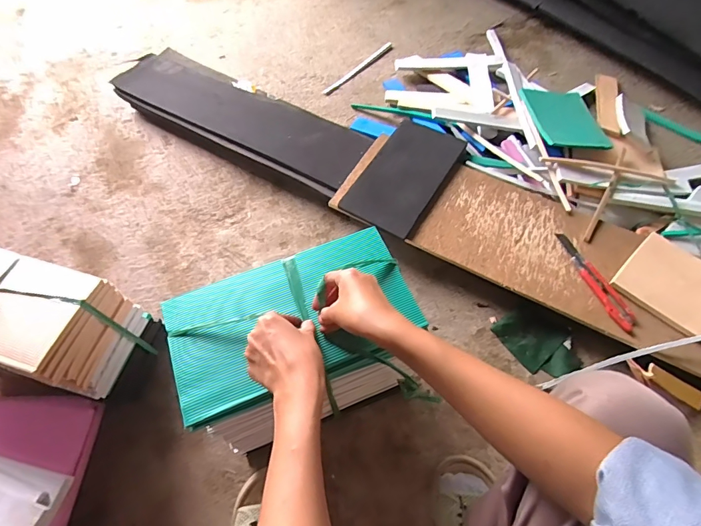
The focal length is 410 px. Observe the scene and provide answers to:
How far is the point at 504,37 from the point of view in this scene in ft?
3.923

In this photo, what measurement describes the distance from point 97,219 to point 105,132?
282 mm

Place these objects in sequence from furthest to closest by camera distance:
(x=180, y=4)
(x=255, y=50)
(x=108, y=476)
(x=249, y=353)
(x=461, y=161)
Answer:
1. (x=180, y=4)
2. (x=255, y=50)
3. (x=461, y=161)
4. (x=108, y=476)
5. (x=249, y=353)

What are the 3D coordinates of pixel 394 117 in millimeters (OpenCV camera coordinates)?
(110, -361, 1016)

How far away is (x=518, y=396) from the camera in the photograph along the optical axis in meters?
0.302

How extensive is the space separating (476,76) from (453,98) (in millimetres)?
79

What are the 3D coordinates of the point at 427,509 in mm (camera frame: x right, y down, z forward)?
(116, 366, 607)

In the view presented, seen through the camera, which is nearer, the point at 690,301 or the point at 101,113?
the point at 690,301

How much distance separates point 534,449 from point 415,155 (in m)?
0.670

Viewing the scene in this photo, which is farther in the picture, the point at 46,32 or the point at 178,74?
the point at 46,32

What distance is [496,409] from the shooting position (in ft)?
1.011

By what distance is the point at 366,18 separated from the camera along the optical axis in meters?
1.283

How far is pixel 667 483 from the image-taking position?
0.748 feet

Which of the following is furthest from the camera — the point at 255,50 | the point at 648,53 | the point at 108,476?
the point at 255,50

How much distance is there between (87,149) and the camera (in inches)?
40.21

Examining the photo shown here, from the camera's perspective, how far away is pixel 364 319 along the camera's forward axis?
1.242 ft

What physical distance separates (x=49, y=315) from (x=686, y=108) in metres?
1.373

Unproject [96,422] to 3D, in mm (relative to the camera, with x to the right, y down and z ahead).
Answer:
(-393, 248, 647)

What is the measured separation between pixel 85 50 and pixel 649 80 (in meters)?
1.584

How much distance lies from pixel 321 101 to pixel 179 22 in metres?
0.631

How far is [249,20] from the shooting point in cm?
131.9

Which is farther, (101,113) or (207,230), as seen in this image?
(101,113)

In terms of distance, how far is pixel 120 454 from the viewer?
0.657 metres
